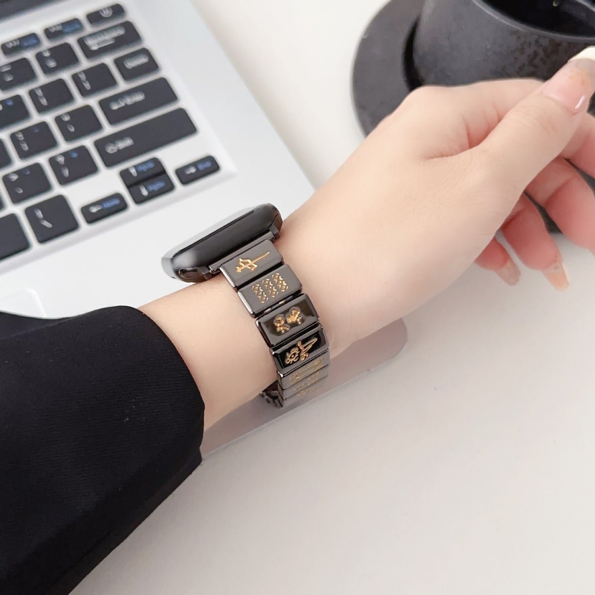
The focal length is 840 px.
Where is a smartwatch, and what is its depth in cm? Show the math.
Location: (262, 295)
Endpoints: (217, 224), (319, 386)
Size in the image = sqrt((319 - 217)^2 + (386 - 224)^2) = 191 px
True size ≈ 6.2 cm
Depth = focal length * true size / size in the image = 840 * 6.2 / 191 = 27.3 cm
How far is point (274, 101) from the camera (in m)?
0.34
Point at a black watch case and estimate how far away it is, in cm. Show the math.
Location: (220, 243)
Endpoints: (166, 272), (278, 211)
Size in the image = sqrt((278 - 166)^2 + (272 - 211)^2) = 128 px
True size ≈ 4.1 cm
Depth = focal length * true size / size in the image = 840 * 4.1 / 128 = 26.9 cm
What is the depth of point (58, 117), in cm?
31.0
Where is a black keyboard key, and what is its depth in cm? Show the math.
Location: (144, 137)
Endpoints: (99, 154), (191, 121)
Size in the image = sqrt((191 - 99)^2 + (154 - 121)^2) = 98 px
True size ≈ 3.6 cm
Depth = focal length * true size / size in the image = 840 * 3.6 / 98 = 30.9 cm
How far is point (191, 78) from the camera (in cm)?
32.5
